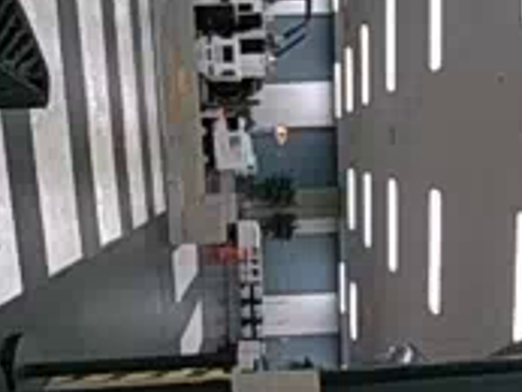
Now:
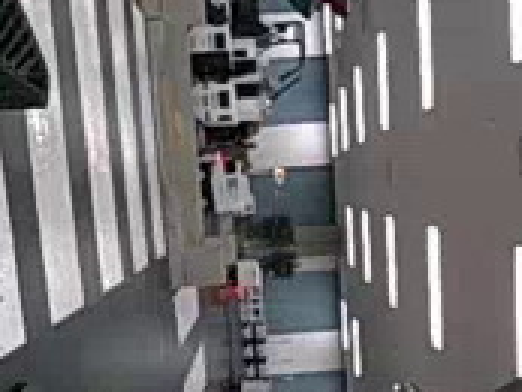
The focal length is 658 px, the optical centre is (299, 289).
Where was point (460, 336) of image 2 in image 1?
[457, 301]
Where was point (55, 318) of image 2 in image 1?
[52, 269]
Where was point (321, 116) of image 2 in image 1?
[325, 75]
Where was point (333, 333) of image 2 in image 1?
[330, 296]
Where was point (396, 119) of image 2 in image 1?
[402, 80]
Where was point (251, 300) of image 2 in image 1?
[250, 260]
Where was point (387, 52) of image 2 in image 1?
[396, 10]
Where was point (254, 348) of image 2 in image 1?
[251, 308]
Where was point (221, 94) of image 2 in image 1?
[225, 49]
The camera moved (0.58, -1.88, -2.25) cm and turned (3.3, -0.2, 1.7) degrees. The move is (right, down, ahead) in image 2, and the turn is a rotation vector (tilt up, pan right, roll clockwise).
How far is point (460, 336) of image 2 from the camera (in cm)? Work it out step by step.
Match in image 1: (457, 301)
Lens distortion: small
With the camera's turn undone = (457, 301) rotated by (-3.3, 0.2, -1.7) degrees = (461, 334)
Parallax in y = 334 - 336 = -2 px, too small to triangulate
Depth ≈ 586.1 cm
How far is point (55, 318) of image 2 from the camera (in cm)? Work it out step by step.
Match in image 1: (52, 269)
Lens distortion: small
With the camera's turn undone = (52, 269) rotated by (-3.3, 0.2, -1.7) degrees = (55, 314)
Parallax in y = 314 - 318 = -4 px, too small to triangulate
Depth ≈ 316.3 cm
